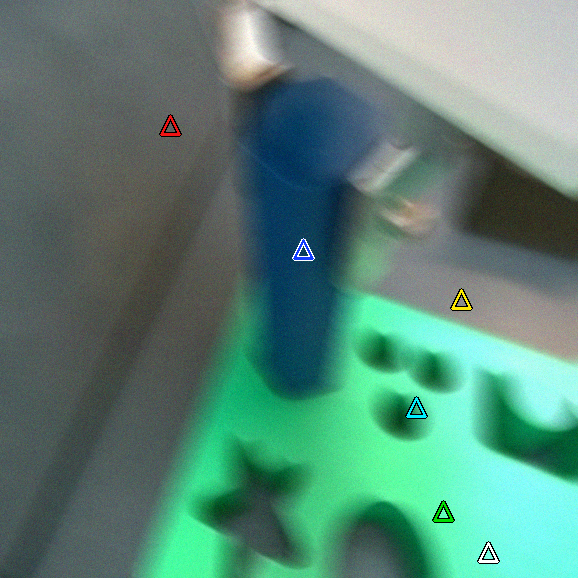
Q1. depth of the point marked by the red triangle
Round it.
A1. Estimated at 34 centimetres.

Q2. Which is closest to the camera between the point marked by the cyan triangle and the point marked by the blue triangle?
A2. Pretty sure it's the point marked by the blue triangle.

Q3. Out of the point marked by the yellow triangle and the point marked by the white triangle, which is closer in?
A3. The point marked by the white triangle is in front.

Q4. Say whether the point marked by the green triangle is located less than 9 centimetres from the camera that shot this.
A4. No

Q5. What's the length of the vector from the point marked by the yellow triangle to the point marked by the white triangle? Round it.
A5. My estimate is 16 centimetres.

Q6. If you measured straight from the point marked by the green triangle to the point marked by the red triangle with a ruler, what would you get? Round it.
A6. Estimated: 32 centimetres.

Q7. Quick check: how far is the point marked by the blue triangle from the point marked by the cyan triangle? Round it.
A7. About 12 centimetres.

